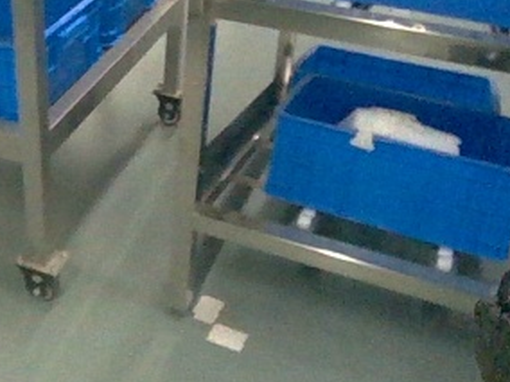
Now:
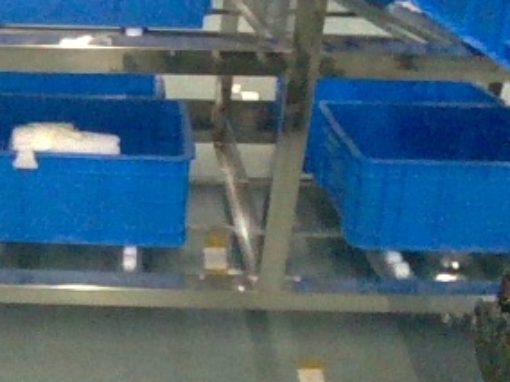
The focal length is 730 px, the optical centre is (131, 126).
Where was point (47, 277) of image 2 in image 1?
[356, 253]
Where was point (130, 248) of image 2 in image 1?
[445, 249]
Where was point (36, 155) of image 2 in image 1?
[375, 138]
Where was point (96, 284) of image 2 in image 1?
[403, 272]
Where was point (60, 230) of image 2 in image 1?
[377, 214]
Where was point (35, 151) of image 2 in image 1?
[374, 134]
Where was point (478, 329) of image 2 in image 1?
on the gripper
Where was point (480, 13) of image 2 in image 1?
out of view
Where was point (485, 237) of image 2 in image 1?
out of view
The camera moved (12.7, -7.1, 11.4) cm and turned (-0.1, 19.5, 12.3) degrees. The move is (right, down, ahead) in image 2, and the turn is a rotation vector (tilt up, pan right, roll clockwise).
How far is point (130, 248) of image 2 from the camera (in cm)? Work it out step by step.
In image 1: (445, 249)
Lens distortion: small
Corrected for the turn = (445, 249) rotated by (0.1, -19.5, -12.3) degrees = (198, 199)
Parallax in x = 198 - 130 = 68 px
Pixels from centre = 198 - 131 = 67 px
Depth = (focal length × move right - pixels from centre × move ahead) / parallax = (730 × 12.7 - 67 × 11.4) / 68 = (9271 - 763.8) / 68 = 8507.2 / 68 = 125.1 cm
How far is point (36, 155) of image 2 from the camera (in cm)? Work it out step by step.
In image 1: (375, 138)
Lens distortion: small
Corrected for the turn = (375, 138) rotated by (0.1, -19.5, -12.3) degrees = (117, 112)
Parallax in x = 117 - 36 = 81 px
Pixels from centre = 117 - 131 = -14 px
Depth = (focal length × move right - pixels from centre × move ahead) / parallax = (730 × 12.7 - (-14) × 11.4) / 81 = (9271 - (-159.6)) / 81 = 9430.6 / 81 = 116.4 cm
